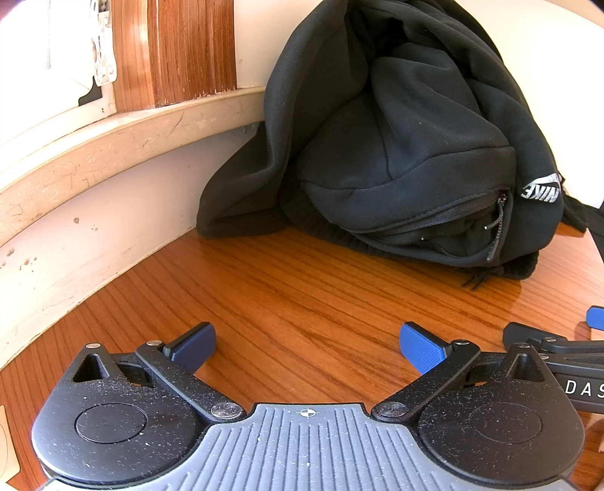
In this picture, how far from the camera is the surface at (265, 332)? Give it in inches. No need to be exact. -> I'd estimate 6 inches.
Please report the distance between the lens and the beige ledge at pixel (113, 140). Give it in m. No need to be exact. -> 0.12 metres from the camera.
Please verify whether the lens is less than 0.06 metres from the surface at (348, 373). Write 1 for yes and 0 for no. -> 0
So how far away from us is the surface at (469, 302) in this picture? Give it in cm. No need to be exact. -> 17 centimetres or so.
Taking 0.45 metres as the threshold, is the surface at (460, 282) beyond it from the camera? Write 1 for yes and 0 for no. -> 0
